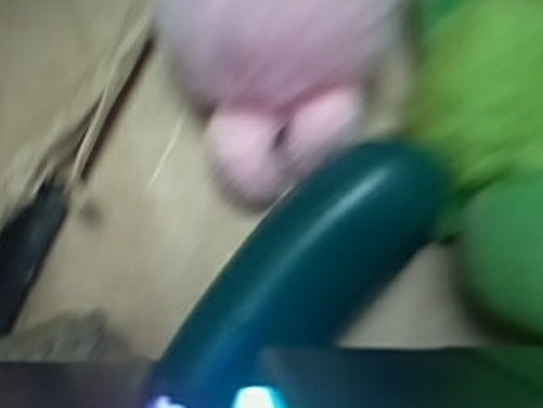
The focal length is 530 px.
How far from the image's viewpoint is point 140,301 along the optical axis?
109 millimetres

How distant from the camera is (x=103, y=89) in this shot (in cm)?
11.2

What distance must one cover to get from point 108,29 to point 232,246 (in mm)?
57

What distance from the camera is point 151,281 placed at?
110mm

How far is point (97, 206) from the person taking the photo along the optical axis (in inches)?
4.40

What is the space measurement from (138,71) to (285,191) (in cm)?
4.3

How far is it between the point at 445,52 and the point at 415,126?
14 millimetres

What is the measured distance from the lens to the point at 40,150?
104mm

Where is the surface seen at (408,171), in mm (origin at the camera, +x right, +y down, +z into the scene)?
(23, -6, 94)

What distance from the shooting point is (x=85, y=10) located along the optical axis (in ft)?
0.39

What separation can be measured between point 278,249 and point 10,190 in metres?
0.06

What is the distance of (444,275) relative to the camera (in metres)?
0.11

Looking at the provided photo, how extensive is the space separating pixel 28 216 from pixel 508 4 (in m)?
0.10

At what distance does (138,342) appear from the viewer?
0.353ft

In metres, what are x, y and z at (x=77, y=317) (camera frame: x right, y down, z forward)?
(-0.040, 0.024, 0.107)

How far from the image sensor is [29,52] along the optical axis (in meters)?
0.12

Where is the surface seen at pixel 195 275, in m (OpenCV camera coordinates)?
(-0.016, 0.015, 0.110)

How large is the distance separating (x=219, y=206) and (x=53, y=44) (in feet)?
0.18
